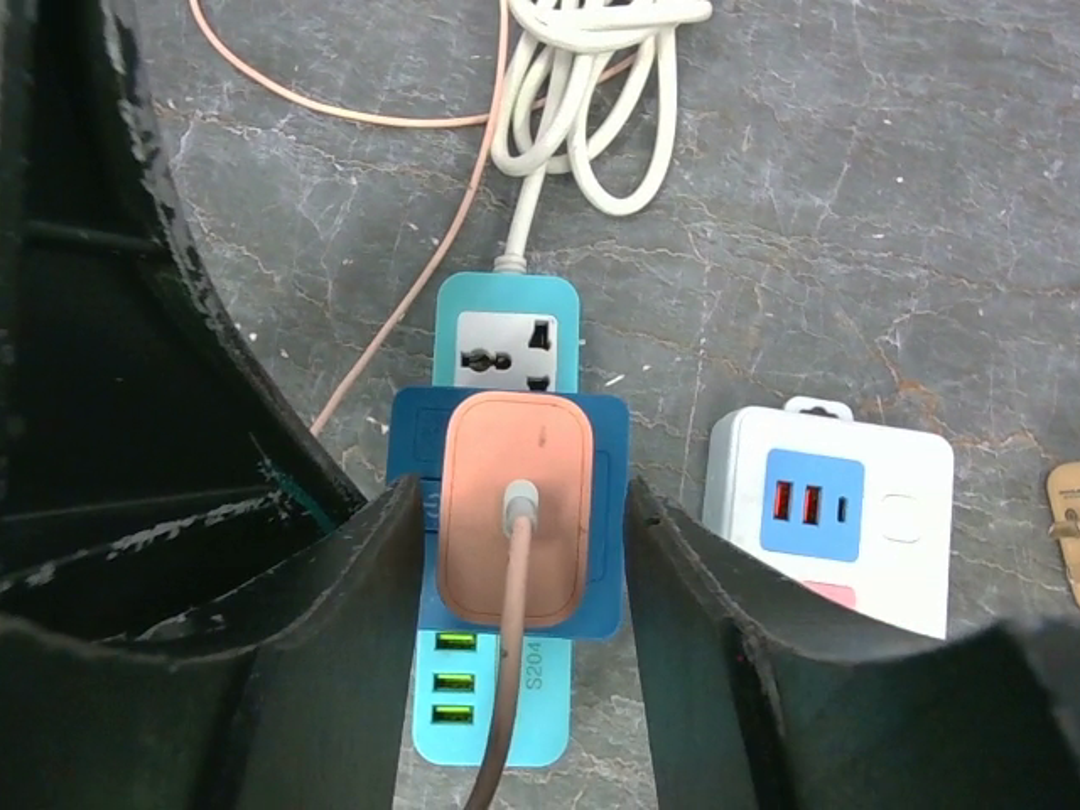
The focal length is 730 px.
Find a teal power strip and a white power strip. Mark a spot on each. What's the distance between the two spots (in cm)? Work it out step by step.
Teal power strip: at (453, 704), depth ≈ 22.5 cm
White power strip: at (831, 485), depth ≈ 24.2 cm
Offset in the image plane ≈ 14.0 cm
Depth offset = 24.2 − 22.5 = 1.7 cm
Distance = √(offset in the image plane² + depth offset²) = √(14.0² + 1.7²) = 14.1 cm
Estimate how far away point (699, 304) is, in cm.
28.3
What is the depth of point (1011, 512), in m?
0.275
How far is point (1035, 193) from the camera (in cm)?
29.9
